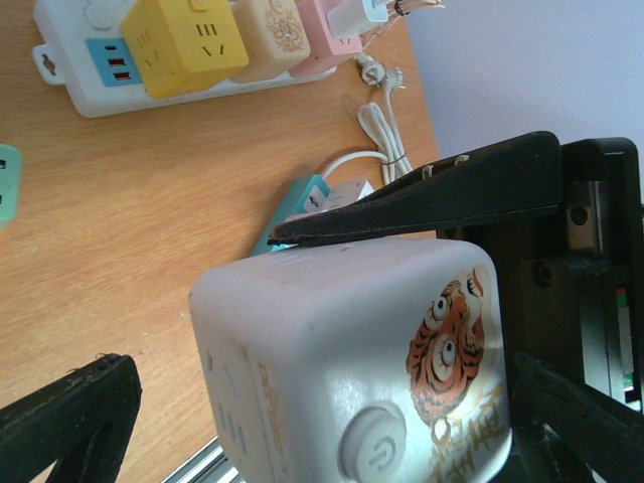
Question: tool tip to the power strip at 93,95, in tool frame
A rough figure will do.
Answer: Left 6 inches, up 2 inches, forward 8 inches.

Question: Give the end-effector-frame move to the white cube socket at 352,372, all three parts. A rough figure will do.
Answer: Right 0 inches, up 1 inch, back 1 inch.

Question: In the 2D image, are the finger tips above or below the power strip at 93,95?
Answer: In the 2D image, the finger tips are below the power strip at 93,95.

